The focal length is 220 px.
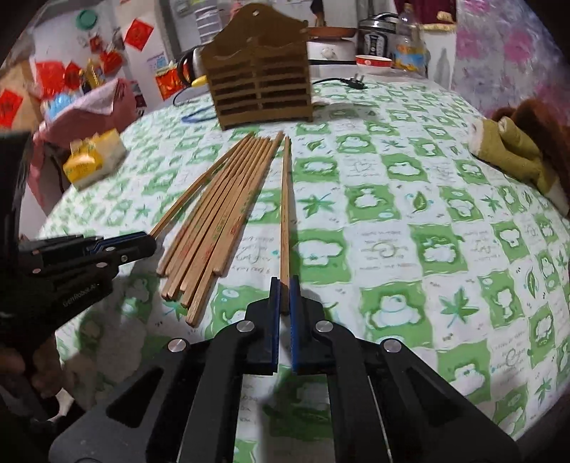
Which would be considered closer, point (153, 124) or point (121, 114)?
point (153, 124)

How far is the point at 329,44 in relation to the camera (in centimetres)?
60.1

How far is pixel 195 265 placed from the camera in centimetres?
14.8

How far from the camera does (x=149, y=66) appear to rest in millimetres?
1552

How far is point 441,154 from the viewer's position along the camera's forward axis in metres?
0.20

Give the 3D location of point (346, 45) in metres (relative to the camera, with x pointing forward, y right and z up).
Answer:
(0.606, 0.236, 0.710)

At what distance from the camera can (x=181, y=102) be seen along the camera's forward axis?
0.54 metres

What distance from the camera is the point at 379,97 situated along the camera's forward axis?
333 mm

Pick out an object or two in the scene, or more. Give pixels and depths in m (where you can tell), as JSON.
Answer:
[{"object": "brown slatted wooden holder", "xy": [260, 93], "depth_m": 0.259}, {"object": "yellow tissue pack", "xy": [94, 164]}]

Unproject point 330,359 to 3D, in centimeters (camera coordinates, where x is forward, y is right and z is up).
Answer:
(6.4, 1.5, -4.5)

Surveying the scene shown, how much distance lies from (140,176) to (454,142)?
1.463ft

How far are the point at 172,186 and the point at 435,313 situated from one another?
10.75 inches

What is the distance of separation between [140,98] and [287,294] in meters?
3.00

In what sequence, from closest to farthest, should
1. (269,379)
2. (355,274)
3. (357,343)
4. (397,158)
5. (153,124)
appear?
(357,343) → (269,379) → (355,274) → (397,158) → (153,124)

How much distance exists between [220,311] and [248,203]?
0.305ft

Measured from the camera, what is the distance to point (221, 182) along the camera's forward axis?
210mm

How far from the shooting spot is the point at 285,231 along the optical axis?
0.513ft

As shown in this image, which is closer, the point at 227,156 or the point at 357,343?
the point at 357,343
